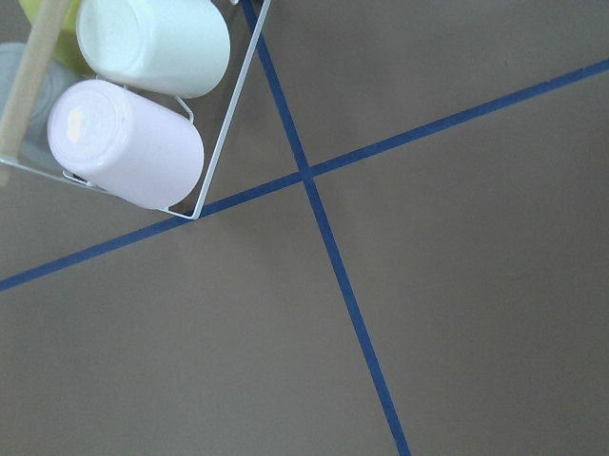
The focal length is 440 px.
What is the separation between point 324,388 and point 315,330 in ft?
0.172

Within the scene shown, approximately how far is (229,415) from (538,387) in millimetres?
276

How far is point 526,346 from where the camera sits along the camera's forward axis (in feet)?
1.277

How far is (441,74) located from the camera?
0.407 meters

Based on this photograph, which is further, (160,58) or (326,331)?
(326,331)

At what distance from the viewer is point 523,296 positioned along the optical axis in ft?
1.284

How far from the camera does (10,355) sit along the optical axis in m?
0.424

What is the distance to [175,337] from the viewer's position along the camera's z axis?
1.354 ft

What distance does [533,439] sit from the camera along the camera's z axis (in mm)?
385

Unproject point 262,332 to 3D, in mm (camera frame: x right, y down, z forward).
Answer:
(-39, 94, 407)

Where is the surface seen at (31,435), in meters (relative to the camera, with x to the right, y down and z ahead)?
(-0.260, 0.195, 0.418)

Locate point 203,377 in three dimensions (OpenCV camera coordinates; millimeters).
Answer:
(-94, 136, 409)

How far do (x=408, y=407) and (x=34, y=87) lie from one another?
37.3 cm

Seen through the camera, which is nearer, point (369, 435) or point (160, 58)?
point (160, 58)

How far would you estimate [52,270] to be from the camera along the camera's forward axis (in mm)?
425

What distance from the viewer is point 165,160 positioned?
28.9 cm

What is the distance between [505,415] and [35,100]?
0.430 m

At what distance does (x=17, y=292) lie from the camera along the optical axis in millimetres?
426

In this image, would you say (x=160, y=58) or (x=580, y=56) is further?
(x=580, y=56)

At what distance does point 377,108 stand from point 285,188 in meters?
0.112

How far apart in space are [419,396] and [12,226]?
41.6cm
